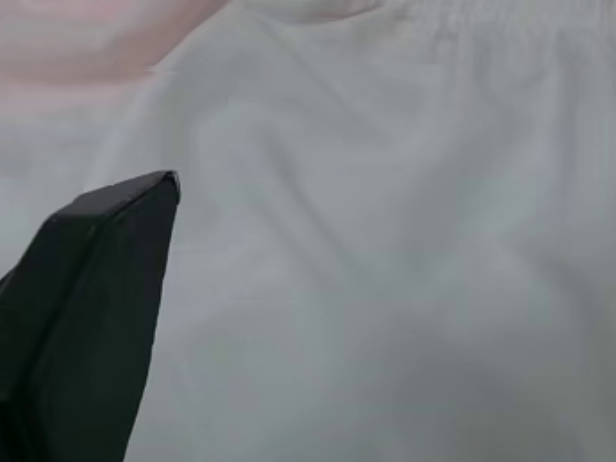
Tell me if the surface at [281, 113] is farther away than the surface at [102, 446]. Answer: yes
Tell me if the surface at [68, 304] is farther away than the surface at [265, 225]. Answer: no
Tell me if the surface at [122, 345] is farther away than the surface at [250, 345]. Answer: no
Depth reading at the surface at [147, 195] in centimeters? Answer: 9.0
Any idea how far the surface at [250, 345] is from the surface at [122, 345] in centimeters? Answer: 8.8
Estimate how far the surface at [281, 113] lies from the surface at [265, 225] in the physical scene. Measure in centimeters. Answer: 3.8
